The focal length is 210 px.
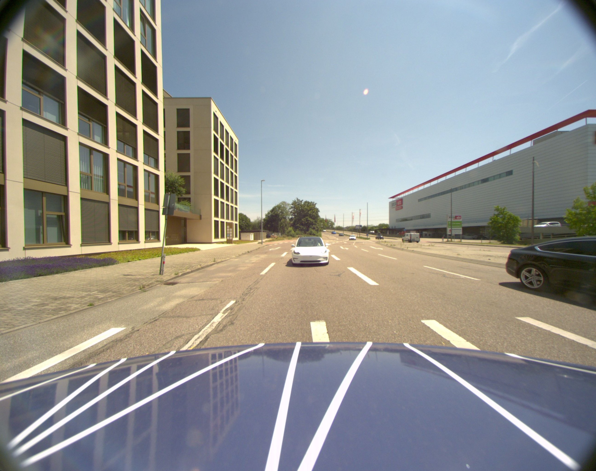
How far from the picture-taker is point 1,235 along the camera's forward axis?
9.87m

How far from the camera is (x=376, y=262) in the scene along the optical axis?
12.0 m

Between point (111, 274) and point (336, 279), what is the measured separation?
9809 millimetres

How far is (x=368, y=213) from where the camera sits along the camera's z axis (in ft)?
214

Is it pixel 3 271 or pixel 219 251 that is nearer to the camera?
pixel 3 271

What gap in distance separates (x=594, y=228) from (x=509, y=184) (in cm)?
5904

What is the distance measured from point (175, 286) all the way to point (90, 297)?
2.25m

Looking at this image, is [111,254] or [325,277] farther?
[111,254]

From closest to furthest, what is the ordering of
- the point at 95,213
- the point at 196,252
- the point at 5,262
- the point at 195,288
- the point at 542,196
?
1. the point at 195,288
2. the point at 5,262
3. the point at 95,213
4. the point at 196,252
5. the point at 542,196

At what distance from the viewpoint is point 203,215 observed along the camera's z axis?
33.1 meters

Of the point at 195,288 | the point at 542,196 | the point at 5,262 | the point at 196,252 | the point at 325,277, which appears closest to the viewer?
the point at 195,288

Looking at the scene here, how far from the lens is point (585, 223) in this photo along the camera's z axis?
24497 millimetres

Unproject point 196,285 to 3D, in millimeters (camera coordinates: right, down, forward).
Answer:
(-3821, 1770, 7815)

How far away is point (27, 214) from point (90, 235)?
313 centimetres

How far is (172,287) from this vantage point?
7.68m

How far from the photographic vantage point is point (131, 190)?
70.1ft

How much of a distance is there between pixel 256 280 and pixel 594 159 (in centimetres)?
8404

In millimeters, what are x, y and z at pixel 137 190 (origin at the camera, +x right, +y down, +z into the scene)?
(-13841, -4064, 17939)

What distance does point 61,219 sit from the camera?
12.6m

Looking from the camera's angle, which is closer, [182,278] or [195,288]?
[195,288]

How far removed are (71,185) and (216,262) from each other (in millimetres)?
9735

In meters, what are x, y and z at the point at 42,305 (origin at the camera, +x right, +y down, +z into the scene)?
(-6.80, 1.79, 5.54)

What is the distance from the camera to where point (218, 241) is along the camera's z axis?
35346 millimetres
